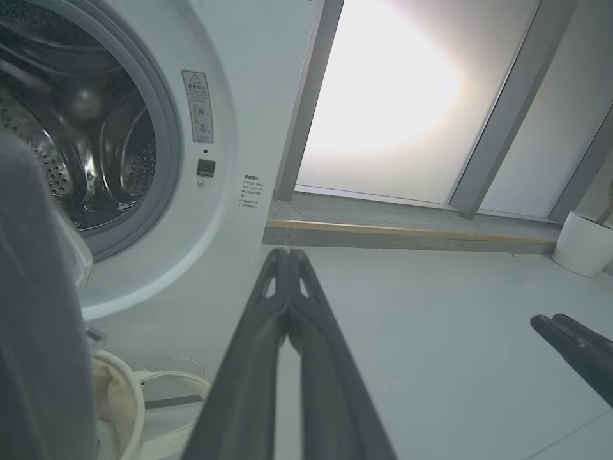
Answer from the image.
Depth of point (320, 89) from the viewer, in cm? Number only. 136.6
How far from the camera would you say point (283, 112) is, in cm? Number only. 39.9
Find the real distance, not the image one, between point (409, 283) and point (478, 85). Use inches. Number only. 44.9
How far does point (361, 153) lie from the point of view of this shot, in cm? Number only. 166.3
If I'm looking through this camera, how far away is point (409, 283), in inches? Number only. 51.3
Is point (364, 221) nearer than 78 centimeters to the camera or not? no
